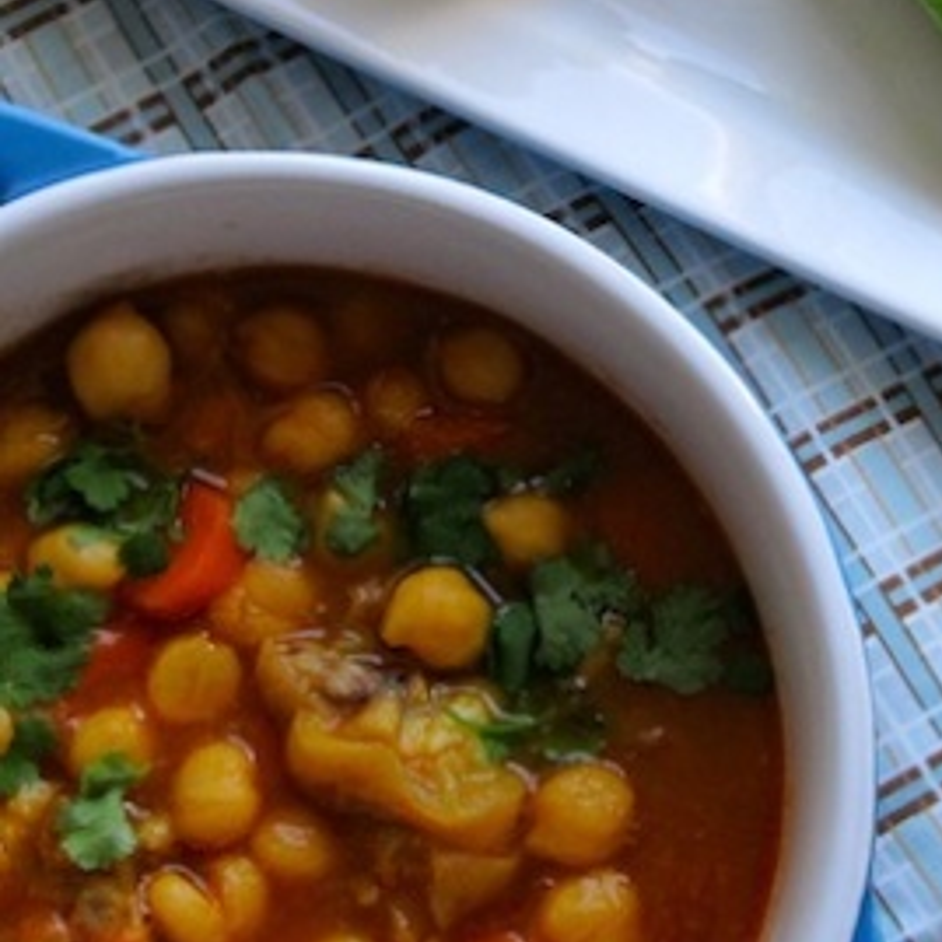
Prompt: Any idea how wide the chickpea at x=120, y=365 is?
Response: Roughly 1.2 cm.

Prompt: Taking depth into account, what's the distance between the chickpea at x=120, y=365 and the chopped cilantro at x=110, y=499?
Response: Roughly 1.5 cm.

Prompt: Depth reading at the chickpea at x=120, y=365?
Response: Roughly 44.2 cm.

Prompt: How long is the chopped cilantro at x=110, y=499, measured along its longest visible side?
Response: Roughly 1.6 cm.

